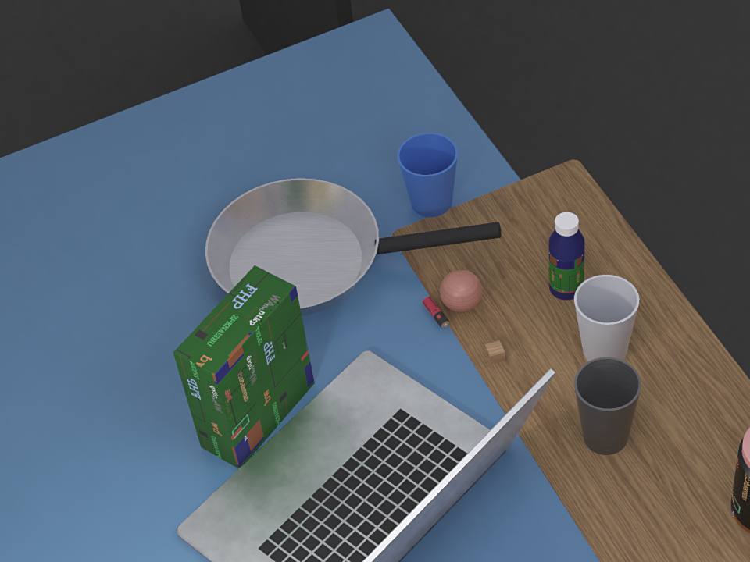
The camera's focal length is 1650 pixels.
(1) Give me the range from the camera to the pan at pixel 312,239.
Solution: 7.6 feet
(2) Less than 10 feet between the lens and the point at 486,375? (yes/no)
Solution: Yes
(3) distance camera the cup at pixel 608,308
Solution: 7.0 feet
